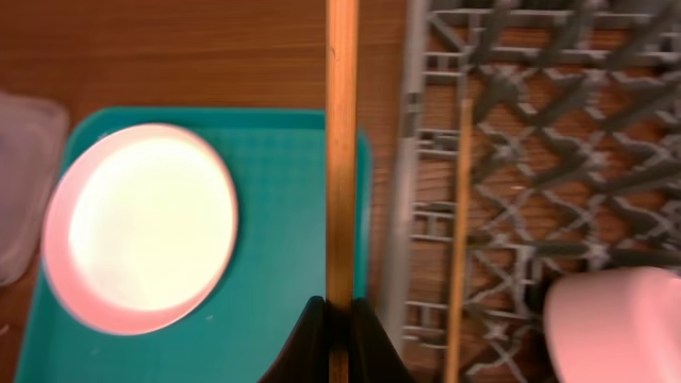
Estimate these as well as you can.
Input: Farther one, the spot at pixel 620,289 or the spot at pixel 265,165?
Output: Depth comparison of the spot at pixel 620,289 and the spot at pixel 265,165: the farther is the spot at pixel 265,165.
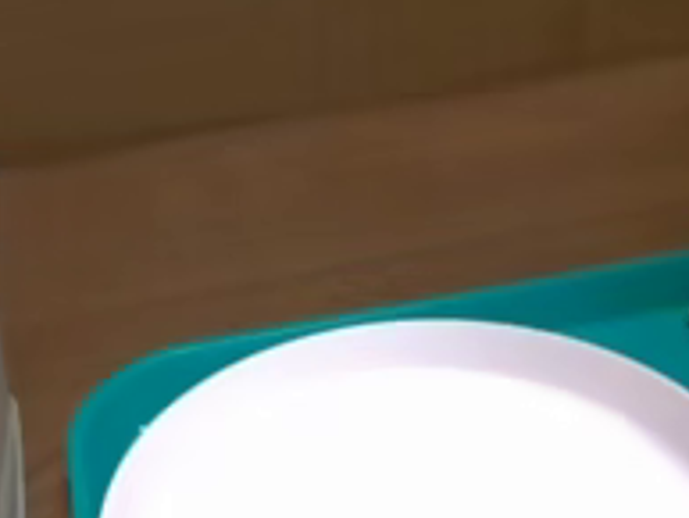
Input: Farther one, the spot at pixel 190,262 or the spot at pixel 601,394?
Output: Depth comparison of the spot at pixel 190,262 and the spot at pixel 601,394: the farther is the spot at pixel 190,262.
